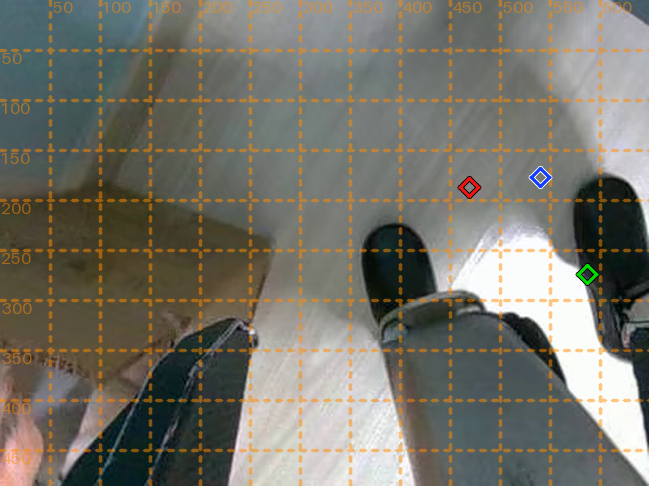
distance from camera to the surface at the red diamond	0.63 meters.
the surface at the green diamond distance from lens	0.61 meters.
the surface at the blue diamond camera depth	0.63 meters.
